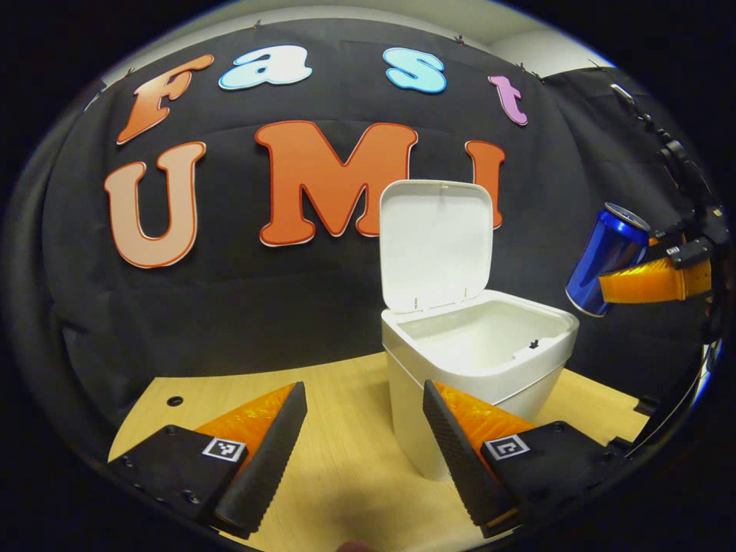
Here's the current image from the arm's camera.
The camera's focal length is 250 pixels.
Query: So which is further, the garbage bin at (478, 360) or the surface at (264, 380)?
Result: the surface at (264, 380)
Query: Find the real distance, not the image one, between the garbage bin at (478, 360) and the surface at (264, 380).
Result: 53.3 centimeters
Query: Which is nearest the camera out of the surface at (486, 141) and the surface at (458, 202)?
Result: the surface at (458, 202)
Query: How far is the counter at (340, 461) away from the surface at (159, 251)?
Result: 61.3 centimeters
Query: Which is more close to camera, the surface at (159, 251) or the counter at (340, 461)?
Result: the counter at (340, 461)
Query: Range to the surface at (389, 450)?
Result: 34.8 centimeters
